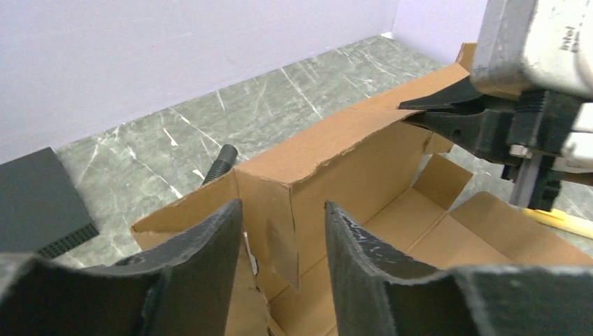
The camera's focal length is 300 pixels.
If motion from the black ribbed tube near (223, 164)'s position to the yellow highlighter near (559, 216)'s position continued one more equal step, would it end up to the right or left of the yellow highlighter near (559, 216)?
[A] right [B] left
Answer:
A
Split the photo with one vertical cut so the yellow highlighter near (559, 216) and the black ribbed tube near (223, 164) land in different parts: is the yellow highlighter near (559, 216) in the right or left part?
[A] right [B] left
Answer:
A
